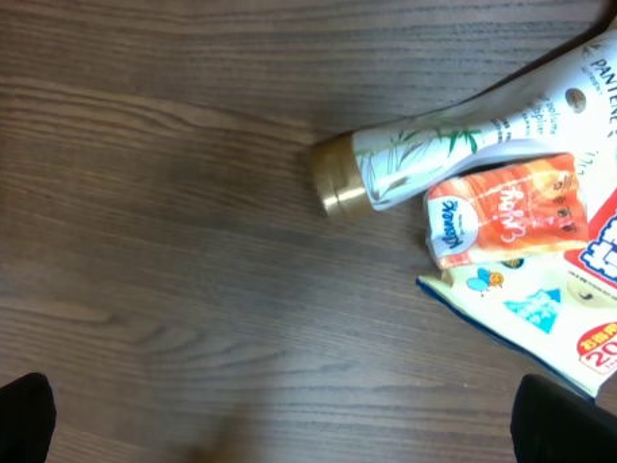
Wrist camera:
grip width for the packet at pixel column 506, row 213:
2 inches
depth reading for the packet at pixel column 506, row 213:
9 inches
